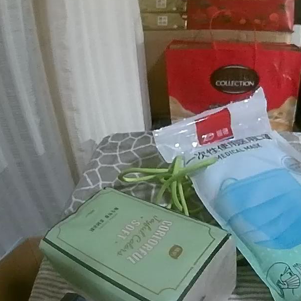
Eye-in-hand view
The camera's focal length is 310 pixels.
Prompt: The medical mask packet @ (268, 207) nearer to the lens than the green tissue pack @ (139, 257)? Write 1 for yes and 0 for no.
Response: 0

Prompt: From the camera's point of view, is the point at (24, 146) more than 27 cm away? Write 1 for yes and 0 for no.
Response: 1

